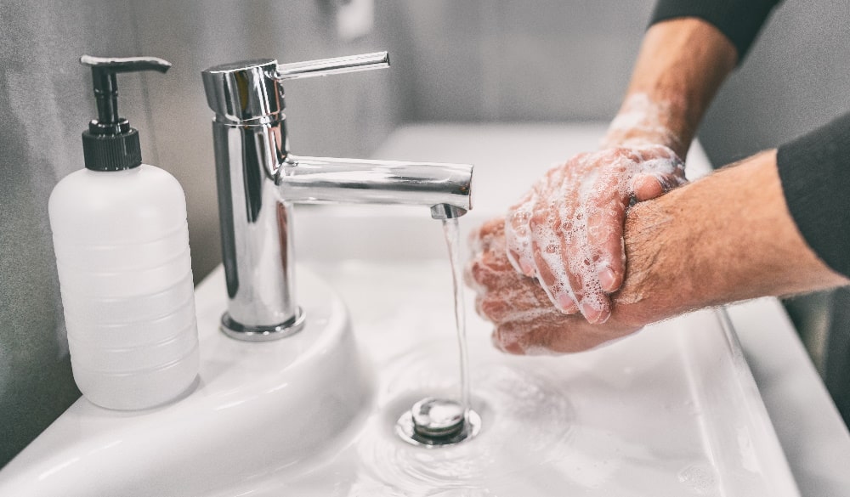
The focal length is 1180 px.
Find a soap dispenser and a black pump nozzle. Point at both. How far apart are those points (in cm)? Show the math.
Soap dispenser: at (125, 262), depth ≈ 60.6 cm
Black pump nozzle: at (108, 124), depth ≈ 60.5 cm
Offset across the image ≈ 7.1 cm
Depth offset = 60.6 - 60.5 = 0.1 cm
Distance = sqrt(offset across the image^2 + depth offset^2) = sqrt(7.1^2 + 0.1^2) = 7.1 cm
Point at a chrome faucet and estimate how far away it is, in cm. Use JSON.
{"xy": [289, 182], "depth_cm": 69.1}
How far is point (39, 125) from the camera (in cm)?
63.4
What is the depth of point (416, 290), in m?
0.92
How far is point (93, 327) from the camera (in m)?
0.62
